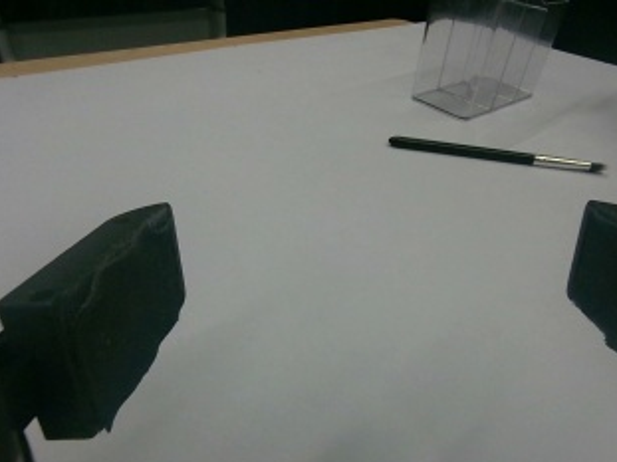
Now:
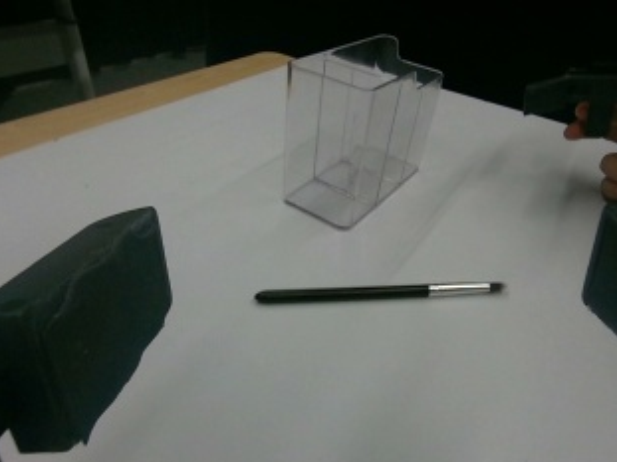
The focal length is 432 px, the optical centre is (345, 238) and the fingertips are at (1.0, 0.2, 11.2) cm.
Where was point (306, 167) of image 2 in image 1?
[433, 81]
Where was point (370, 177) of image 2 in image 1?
[485, 93]
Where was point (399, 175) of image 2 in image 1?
[513, 96]
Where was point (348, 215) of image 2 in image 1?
[468, 111]
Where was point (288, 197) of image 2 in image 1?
[416, 96]
